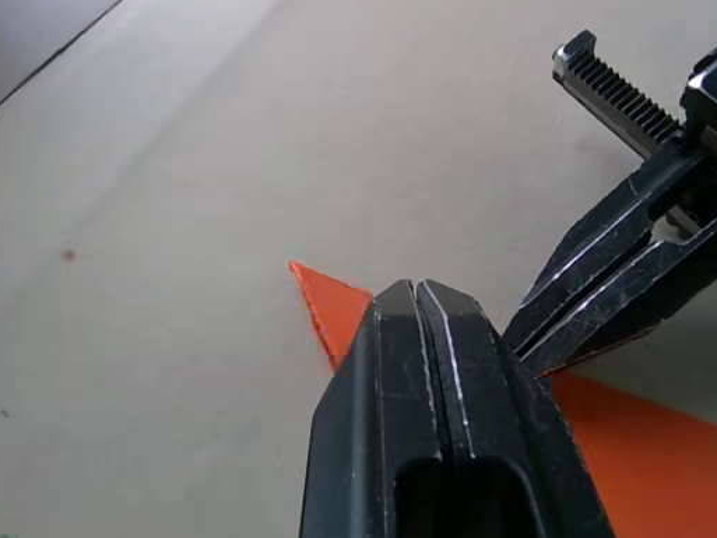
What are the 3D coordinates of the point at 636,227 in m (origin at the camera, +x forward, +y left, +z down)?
(0.119, -0.061, -0.009)

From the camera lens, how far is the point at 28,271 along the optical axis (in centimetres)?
15.3

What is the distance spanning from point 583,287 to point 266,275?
0.274 ft

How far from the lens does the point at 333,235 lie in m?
0.163

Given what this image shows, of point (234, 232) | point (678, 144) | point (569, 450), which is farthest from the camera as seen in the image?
point (234, 232)

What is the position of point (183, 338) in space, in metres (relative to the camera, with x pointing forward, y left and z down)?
(0.146, 0.046, 0.018)

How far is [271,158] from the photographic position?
0.176 metres

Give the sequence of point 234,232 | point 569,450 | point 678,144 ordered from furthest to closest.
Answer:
point 234,232 → point 678,144 → point 569,450

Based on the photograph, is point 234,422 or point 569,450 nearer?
point 569,450

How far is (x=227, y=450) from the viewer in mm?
134

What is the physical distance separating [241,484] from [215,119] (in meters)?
0.115

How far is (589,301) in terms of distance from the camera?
4.65 inches

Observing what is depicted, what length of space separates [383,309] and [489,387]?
0.020 meters

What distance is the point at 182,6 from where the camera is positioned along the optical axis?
0.216m

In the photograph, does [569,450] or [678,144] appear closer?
[569,450]

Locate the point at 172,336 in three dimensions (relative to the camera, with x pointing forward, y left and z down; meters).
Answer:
(0.146, 0.049, 0.018)

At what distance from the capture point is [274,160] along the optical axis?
0.175 m

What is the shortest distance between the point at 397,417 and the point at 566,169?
0.141m

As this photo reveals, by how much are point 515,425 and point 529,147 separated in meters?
0.138

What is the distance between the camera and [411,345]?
0.070 m

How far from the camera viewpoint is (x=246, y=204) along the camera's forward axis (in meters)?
0.166

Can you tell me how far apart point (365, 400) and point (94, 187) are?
138mm

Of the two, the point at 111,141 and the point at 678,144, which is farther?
the point at 111,141
